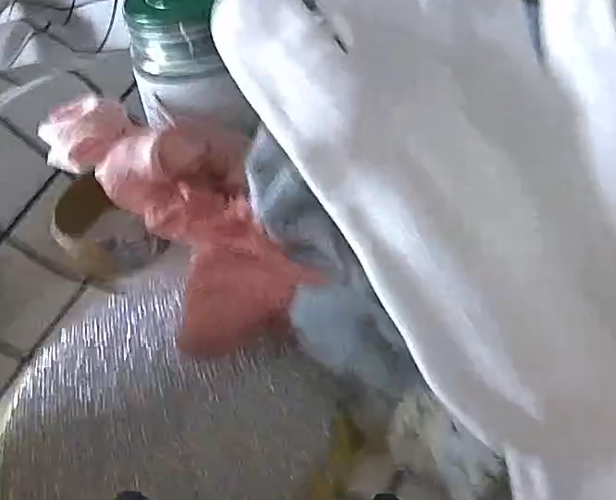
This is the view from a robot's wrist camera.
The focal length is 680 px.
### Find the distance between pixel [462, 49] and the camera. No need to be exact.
15 cm

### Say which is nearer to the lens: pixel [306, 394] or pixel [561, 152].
Pixel [561, 152]

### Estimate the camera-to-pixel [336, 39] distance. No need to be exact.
15 cm

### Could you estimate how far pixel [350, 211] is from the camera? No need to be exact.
14 cm

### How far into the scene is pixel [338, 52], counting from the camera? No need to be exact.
15 cm

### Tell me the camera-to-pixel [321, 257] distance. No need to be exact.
17 cm

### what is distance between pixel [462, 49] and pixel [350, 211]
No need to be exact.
5 cm

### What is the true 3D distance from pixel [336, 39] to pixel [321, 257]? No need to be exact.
5 cm

